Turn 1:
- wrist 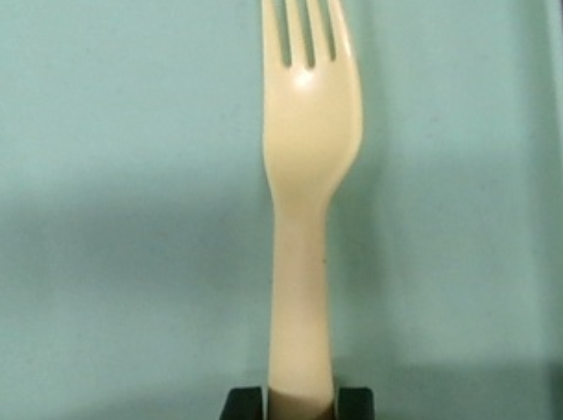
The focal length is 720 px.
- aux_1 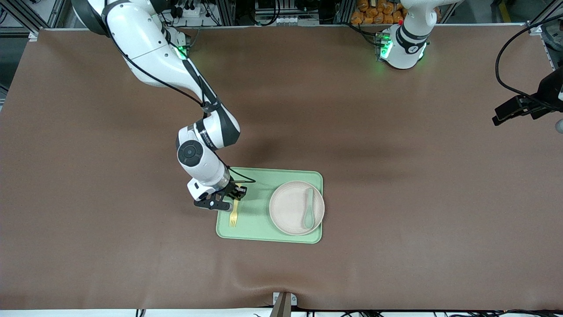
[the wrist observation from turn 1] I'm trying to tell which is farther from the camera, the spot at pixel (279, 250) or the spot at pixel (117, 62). The spot at pixel (117, 62)
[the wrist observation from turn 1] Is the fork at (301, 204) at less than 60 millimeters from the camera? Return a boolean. False
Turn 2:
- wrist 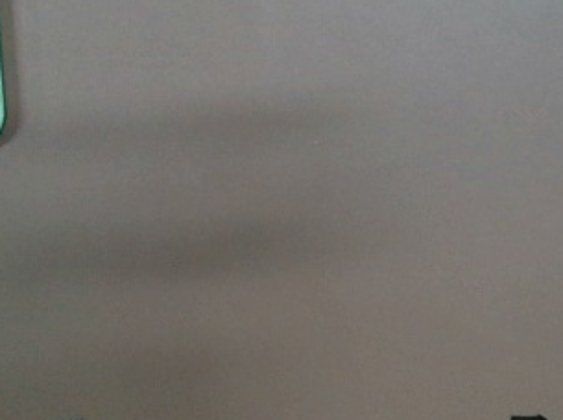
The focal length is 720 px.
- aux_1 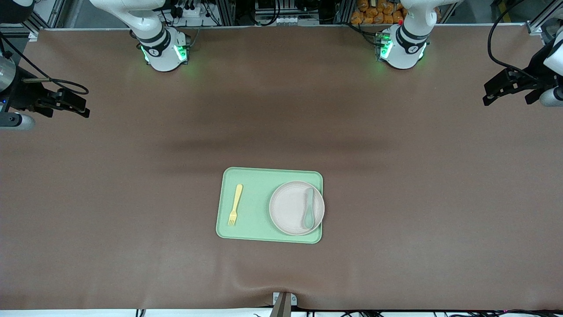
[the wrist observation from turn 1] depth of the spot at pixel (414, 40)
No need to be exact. About 158 millimeters
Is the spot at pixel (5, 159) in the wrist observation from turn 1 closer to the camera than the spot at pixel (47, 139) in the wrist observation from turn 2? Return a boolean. True
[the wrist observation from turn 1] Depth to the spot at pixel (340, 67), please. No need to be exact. About 154 millimeters
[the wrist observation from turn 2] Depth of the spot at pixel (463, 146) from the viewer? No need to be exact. About 567 millimeters
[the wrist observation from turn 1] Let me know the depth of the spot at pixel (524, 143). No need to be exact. About 153 millimeters
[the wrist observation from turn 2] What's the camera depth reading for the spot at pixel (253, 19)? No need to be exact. About 559 millimeters
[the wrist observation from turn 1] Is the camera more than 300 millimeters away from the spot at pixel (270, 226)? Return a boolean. False
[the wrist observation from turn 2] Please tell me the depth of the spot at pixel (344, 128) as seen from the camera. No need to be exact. About 575 millimeters
